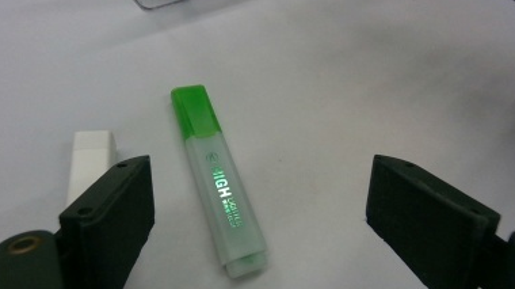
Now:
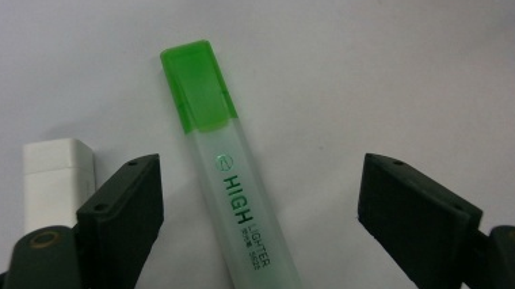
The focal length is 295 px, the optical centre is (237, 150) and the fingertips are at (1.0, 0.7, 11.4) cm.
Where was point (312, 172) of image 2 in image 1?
[274, 176]
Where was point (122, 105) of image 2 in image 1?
[140, 121]
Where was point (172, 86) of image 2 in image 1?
[177, 109]
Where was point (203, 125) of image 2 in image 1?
[198, 133]
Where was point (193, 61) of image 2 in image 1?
[193, 96]
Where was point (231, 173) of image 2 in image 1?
[217, 165]
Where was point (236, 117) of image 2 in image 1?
[221, 132]
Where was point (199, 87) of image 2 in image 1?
[197, 110]
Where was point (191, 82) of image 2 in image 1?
[191, 107]
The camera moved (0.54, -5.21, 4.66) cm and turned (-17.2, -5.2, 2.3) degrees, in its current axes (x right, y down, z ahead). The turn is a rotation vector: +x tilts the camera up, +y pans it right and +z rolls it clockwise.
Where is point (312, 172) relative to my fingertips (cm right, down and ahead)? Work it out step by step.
Match in image 1: (274, 176)
Lens distortion: small
Corrected for the turn = (274, 176) rotated by (17.2, 5.2, -2.3) degrees = (302, 84)
Shift in y = 84 - 172 = -88 px
Pixels from centre = 84 - 150 = -66 px
Depth = (focal length * move down - pixels from centre * move ahead) / shift = (295 * (-5.21) - (-66) * 4.66) / (-88) = (-1536.95 - (-307.56)) / (-88) = -1229.39 / (-88) = 14.0 cm
Right of the camera = (x - centre x) * depth / focal length = (312 - 237) * 14.0 / 295 = 3.6 cm
Down from the camera = (y - centre y) * depth / focal length = (172 - 150) * 14.0 / 295 = 1.0 cm
From the fingertips = (right, down, depth) - fingertips = (3.6, 1.0, 14.0) - (1.0, 0.7, 11.4) = (2.6, 0.3, 2.6) cm
Between the fingers? no
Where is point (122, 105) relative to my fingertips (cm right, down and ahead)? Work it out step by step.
Match in image 1: (140, 121)
Lens distortion: small
Corrected for the turn = (140, 121) rotated by (17.2, 5.2, -2.3) degrees = (160, 32)
Shift in y = 32 - 105 = -73 px
Pixels from centre = 32 - 150 = -118 px
Depth = (focal length * move down - pixels from centre * move ahead) / shift = (295 * (-5.21) - (-118) * 4.66) / (-73) = (-1536.95 - (-549.88)) / (-73) = -987.07 / (-73) = 13.5 cm
Right of the camera = (x - centre x) * depth / focal length = (122 - 237) * 13.5 / 295 = -5.3 cm
Down from the camera = (y - centre y) * depth / focal length = (105 - 150) * 13.5 / 295 = -2.1 cm
From the fingertips = (right, down, depth) - fingertips = (-5.3, -2.1, 13.5) - (1.0, 0.7, 11.4) = (-6.3, -2.8, 2.1) cm
Between the fingers? no
